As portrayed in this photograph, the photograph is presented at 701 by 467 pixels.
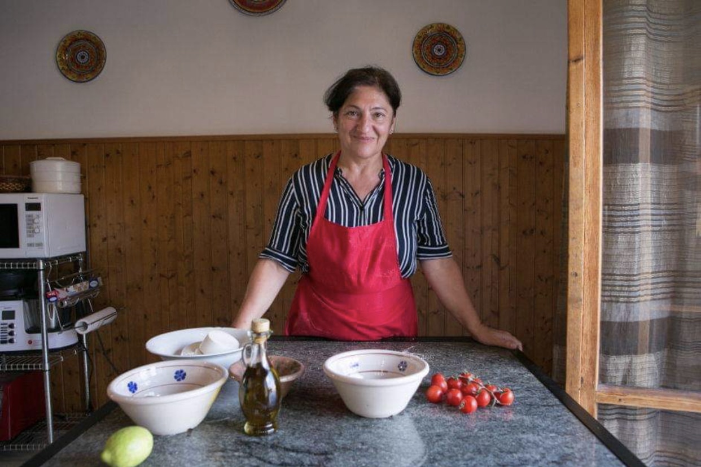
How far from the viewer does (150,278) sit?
11.1 feet

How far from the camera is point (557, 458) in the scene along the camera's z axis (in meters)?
0.77

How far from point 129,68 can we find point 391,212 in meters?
2.52

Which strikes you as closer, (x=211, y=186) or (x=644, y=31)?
(x=644, y=31)

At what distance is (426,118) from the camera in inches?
126

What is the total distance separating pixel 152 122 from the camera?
334cm

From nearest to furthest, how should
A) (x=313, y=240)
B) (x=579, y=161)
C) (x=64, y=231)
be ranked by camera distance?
(x=579, y=161), (x=313, y=240), (x=64, y=231)

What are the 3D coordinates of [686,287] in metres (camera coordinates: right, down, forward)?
(0.88, 0.14, 1.30)

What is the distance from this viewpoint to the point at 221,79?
3.28 meters

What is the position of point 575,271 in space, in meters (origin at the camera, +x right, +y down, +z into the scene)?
(0.60, 0.10, 1.31)

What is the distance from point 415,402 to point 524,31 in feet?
9.44

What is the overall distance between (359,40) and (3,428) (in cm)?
314

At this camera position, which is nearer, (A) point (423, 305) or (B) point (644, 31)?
(B) point (644, 31)

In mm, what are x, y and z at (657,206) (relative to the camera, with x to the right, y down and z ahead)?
(816, -70, 1315)

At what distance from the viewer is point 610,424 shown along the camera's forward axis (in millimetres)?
1352

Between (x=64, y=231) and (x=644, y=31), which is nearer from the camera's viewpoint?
(x=644, y=31)

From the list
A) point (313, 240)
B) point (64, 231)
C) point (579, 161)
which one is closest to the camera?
point (579, 161)

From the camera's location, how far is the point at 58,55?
3332 millimetres

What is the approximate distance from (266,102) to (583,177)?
7.88 feet

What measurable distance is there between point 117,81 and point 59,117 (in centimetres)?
48

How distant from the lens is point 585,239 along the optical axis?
1.30 metres

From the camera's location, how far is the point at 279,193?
3.26 metres

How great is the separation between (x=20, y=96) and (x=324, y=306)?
9.75 ft
